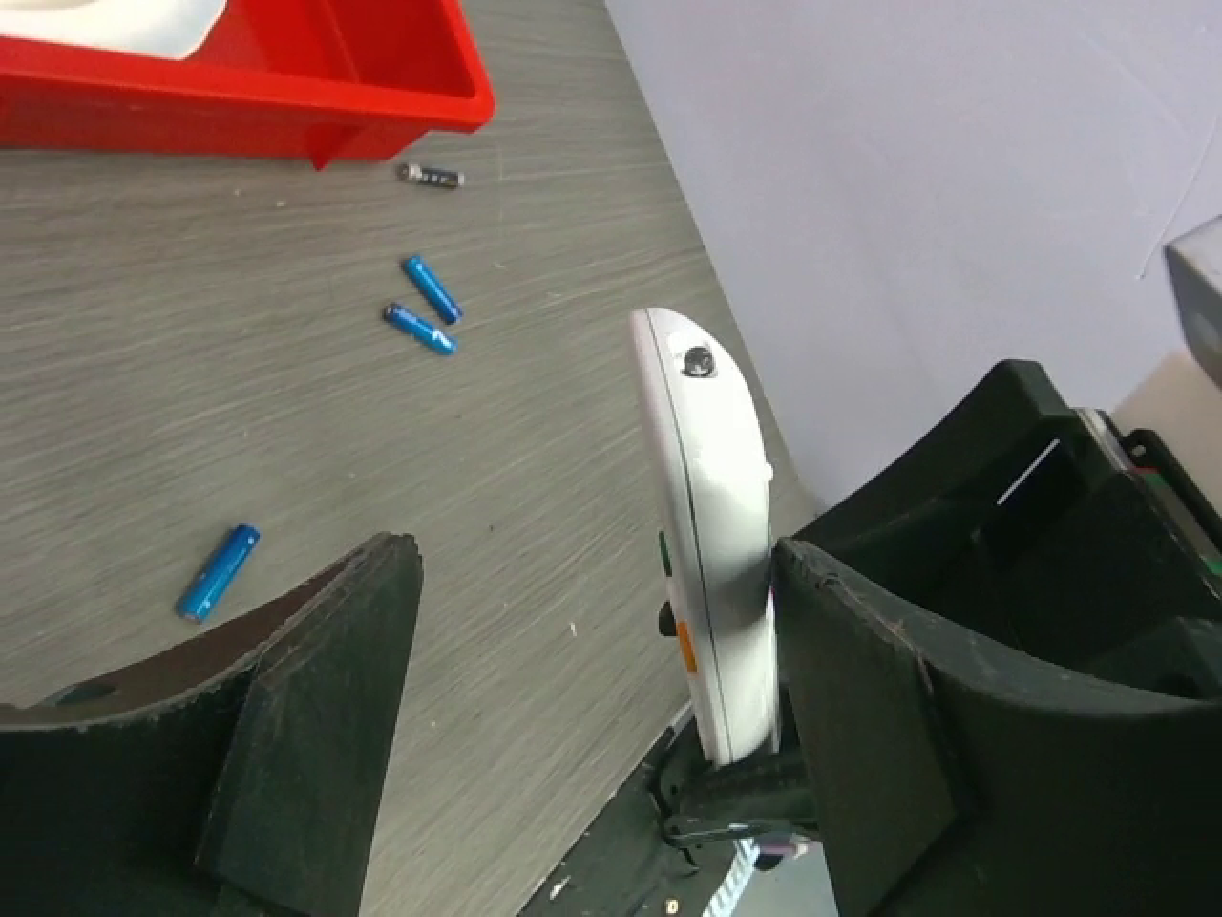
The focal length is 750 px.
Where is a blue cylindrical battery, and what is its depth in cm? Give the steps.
Position in the image: (231, 554)
Opposite edges: (187, 618), (251, 526)
Apparent size = √((251 - 187)² + (618 - 526)²) = 112 px
Physical size ≈ 4.3 cm
Distance from the camera = focal length · physical size / apparent size = 750 · 4.3 / 112 = 28.8 cm
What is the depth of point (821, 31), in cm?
61.4
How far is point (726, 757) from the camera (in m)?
0.179
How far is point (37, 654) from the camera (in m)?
0.254
